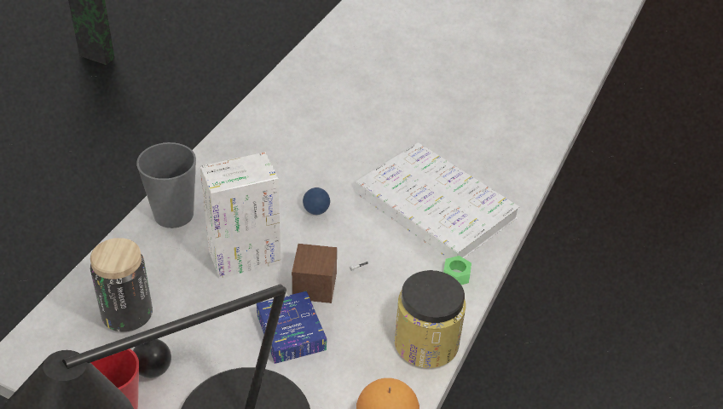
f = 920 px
- I'm checking: the block seen at (315, 272) further than 0.78 meters from the camera? Return a boolean.
= True
- Estimate the camera's range to the cup seen at (169, 192). (in meters)
= 1.35
- Estimate the camera's range to the surface at (128, 133). (in meters)
= 2.67
- Depth to the ball seen at (153, 358), please. (in meters)
= 1.17
